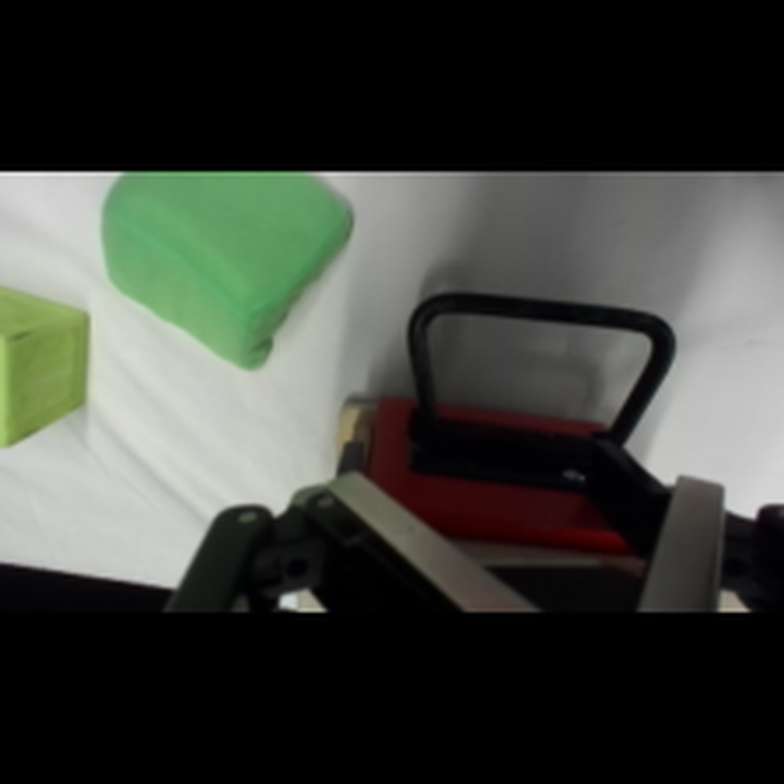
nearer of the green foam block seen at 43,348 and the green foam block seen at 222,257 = the green foam block seen at 222,257
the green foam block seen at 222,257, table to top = 2 inches
